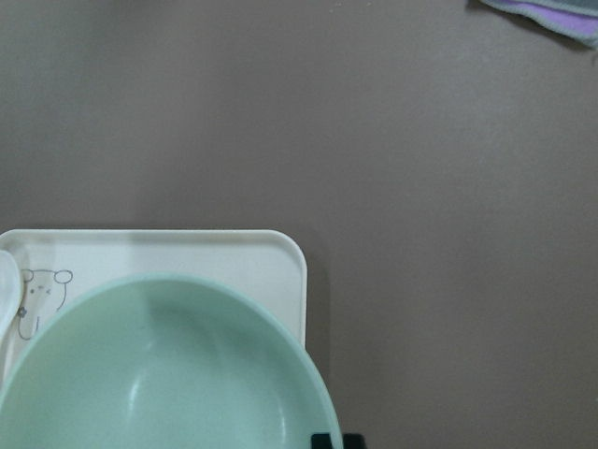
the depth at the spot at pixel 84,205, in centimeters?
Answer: 40.1 cm
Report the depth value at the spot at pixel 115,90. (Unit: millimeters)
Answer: 418 mm
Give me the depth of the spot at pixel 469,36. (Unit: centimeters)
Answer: 35.5 cm
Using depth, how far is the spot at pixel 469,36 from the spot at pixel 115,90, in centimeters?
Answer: 32.5 cm
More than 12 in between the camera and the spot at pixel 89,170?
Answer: Yes
